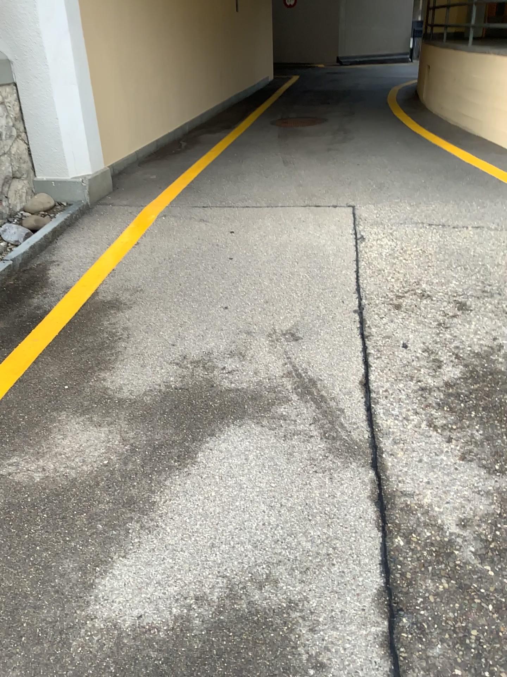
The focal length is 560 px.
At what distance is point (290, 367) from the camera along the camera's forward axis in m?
2.58

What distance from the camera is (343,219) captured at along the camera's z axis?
163 inches

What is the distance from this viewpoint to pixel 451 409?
7.40 ft

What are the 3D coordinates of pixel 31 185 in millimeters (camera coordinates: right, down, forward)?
(-1763, -1165, 4473)

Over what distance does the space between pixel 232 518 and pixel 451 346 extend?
141 centimetres

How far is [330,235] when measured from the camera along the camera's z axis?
389 centimetres

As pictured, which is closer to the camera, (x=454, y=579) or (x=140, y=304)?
(x=454, y=579)

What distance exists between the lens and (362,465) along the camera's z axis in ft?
6.69

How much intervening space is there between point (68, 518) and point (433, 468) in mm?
1277

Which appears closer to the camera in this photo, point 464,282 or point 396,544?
point 396,544

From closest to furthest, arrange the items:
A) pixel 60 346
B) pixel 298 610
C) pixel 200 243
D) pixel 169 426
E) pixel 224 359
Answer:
pixel 298 610
pixel 169 426
pixel 224 359
pixel 60 346
pixel 200 243

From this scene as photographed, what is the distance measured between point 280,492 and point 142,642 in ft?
2.12

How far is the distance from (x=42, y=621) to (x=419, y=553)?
44.1 inches

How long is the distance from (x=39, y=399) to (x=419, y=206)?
3.08 m

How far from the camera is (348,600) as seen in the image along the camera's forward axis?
1583mm

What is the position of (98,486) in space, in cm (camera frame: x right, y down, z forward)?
(-56, 56, 201)

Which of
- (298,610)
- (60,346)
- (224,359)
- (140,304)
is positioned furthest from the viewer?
(140,304)

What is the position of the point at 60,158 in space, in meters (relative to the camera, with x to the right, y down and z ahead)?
(-1.54, -1.39, 4.50)

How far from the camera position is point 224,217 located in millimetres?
4277

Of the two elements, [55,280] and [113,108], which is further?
[113,108]

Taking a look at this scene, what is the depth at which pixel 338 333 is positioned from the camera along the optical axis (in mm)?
2809

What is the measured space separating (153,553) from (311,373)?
3.59 feet

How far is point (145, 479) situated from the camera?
2031mm
